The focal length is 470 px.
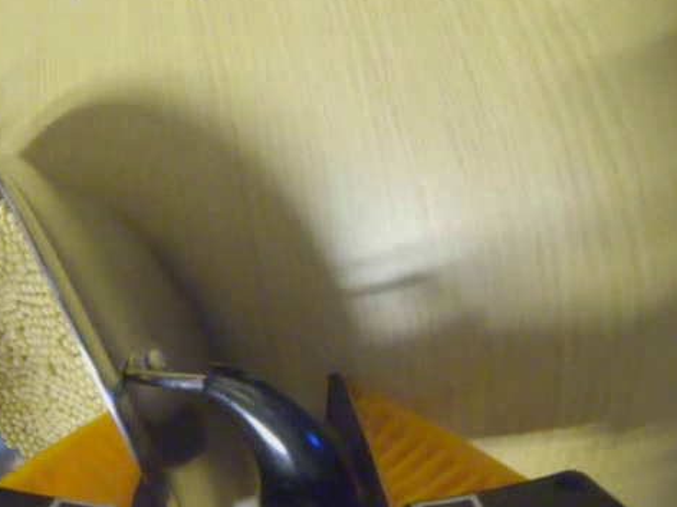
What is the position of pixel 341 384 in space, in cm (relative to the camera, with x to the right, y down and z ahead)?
(0.2, 4.8, 14.5)

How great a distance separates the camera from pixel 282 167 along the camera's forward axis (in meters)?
0.153

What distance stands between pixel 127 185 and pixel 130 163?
0.037ft

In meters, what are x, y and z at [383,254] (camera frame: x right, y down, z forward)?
(0.014, 0.001, 0.144)

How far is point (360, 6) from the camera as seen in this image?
0.135 m

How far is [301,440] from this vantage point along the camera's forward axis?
3.68 inches

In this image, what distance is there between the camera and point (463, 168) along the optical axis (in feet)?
0.433

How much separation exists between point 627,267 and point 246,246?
0.416ft

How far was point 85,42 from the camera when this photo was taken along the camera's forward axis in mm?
183

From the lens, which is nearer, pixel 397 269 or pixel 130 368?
pixel 130 368

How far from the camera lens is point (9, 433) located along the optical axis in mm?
209

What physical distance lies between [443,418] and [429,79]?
0.123 metres

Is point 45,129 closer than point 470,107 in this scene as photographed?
No

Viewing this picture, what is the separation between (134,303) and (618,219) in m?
0.136

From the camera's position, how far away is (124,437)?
81 mm

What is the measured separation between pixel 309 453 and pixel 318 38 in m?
0.141

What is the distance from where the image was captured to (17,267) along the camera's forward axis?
0.627ft

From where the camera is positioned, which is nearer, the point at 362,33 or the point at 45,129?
the point at 362,33

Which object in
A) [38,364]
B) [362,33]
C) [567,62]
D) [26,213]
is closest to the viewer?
[26,213]

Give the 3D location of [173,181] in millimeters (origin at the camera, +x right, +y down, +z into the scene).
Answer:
(-64, -31, 170)

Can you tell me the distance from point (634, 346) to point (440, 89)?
0.357 ft

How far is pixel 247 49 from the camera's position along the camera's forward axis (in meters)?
0.152

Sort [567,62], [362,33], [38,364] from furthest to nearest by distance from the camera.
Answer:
[38,364] > [362,33] > [567,62]
